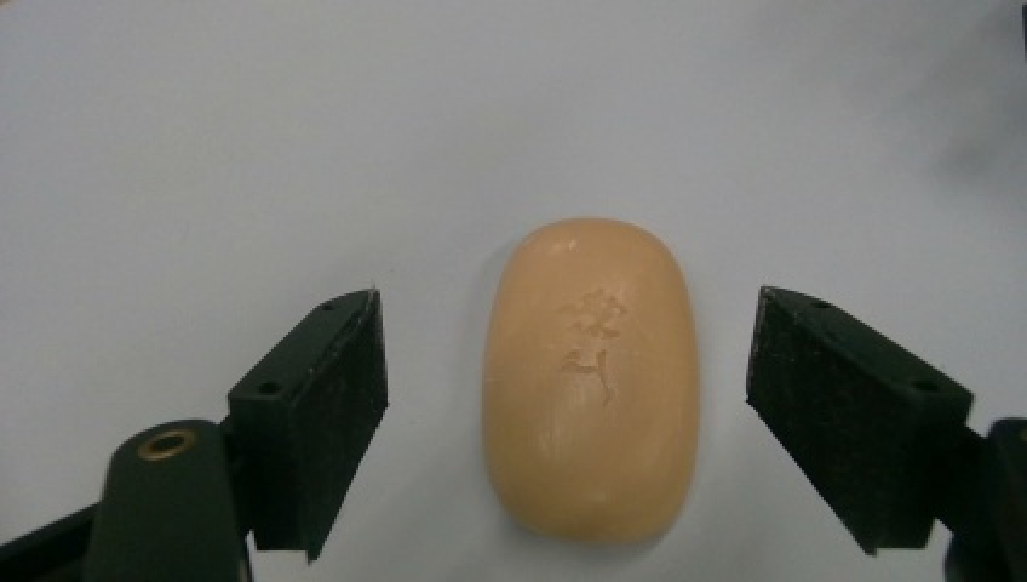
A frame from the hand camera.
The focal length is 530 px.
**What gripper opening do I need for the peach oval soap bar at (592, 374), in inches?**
Close to 2 inches.

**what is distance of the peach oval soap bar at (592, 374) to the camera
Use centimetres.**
13 centimetres or so.

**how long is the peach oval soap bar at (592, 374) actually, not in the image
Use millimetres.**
Roughly 87 millimetres at its longest.

